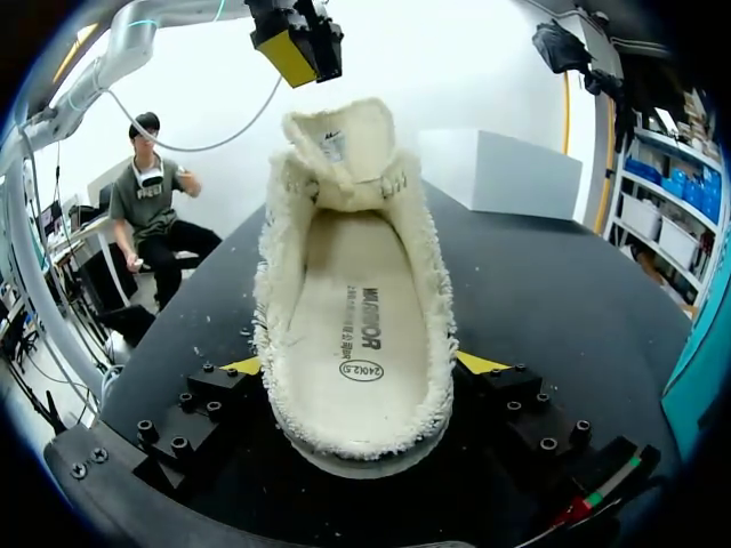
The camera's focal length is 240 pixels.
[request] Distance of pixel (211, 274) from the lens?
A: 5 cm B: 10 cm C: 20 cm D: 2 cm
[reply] C: 20 cm
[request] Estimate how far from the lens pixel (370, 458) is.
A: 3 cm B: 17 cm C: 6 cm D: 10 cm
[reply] C: 6 cm
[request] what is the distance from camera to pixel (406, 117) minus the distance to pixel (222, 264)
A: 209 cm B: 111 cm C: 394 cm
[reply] B: 111 cm
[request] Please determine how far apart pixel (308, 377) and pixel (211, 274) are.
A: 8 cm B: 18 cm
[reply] B: 18 cm
